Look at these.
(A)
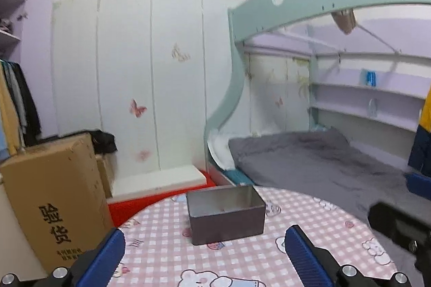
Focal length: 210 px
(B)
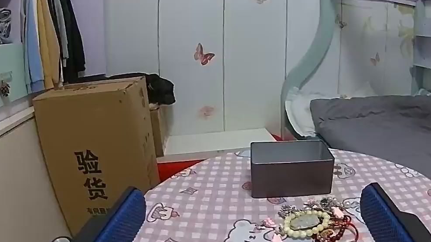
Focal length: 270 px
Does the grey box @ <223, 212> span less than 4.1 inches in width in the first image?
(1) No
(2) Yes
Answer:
(1) No
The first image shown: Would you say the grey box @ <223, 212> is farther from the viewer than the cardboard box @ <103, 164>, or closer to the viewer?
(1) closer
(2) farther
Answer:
(1) closer
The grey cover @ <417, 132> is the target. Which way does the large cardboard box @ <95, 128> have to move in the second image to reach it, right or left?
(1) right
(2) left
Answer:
(1) right
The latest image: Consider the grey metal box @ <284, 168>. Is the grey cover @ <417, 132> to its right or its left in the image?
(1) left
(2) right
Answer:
(2) right
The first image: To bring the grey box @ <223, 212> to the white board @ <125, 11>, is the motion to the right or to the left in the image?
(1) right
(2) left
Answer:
(2) left
